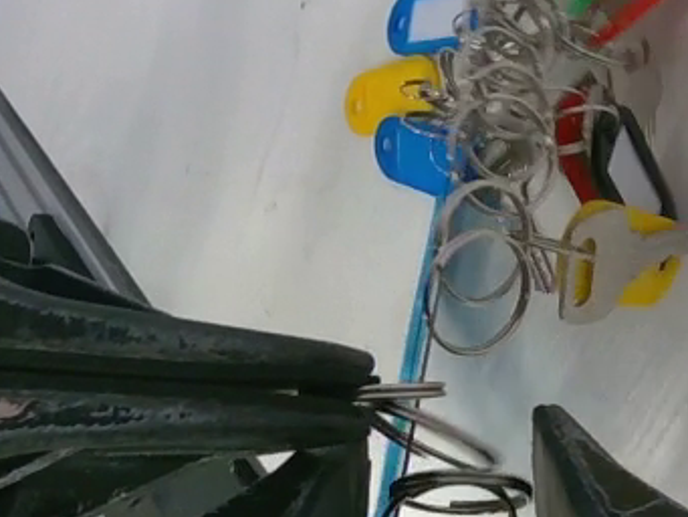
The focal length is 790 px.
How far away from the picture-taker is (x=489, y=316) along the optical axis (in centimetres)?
23.9

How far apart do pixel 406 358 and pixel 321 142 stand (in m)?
0.094

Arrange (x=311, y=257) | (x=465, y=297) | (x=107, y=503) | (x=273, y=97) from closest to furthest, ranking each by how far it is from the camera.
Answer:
(x=107, y=503)
(x=465, y=297)
(x=311, y=257)
(x=273, y=97)

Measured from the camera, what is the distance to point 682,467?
0.186m

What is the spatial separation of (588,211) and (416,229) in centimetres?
9.7

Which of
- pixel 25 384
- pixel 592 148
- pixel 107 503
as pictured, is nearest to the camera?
pixel 25 384

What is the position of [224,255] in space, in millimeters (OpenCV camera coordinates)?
(-52, -1, 363)

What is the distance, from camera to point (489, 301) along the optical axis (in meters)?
0.236

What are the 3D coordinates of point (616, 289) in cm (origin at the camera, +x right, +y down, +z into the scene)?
(6.3, 0.7, 17.7)

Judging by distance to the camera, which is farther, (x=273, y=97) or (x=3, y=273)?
(x=273, y=97)

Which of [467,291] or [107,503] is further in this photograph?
[467,291]

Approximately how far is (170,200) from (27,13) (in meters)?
0.230

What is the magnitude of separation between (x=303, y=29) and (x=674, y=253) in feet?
0.605

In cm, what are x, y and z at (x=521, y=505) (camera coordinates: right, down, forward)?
(5.3, 7.4, 22.5)

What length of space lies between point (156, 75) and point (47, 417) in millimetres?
339

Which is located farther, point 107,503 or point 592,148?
point 592,148

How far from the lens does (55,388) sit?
3.91 inches

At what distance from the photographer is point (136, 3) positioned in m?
0.431

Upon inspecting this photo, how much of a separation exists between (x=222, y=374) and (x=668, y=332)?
0.132 m

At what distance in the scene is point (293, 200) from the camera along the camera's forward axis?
1.056 feet

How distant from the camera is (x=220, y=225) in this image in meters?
0.366

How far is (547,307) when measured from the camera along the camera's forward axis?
222 millimetres

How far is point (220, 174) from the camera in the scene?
1.198 ft
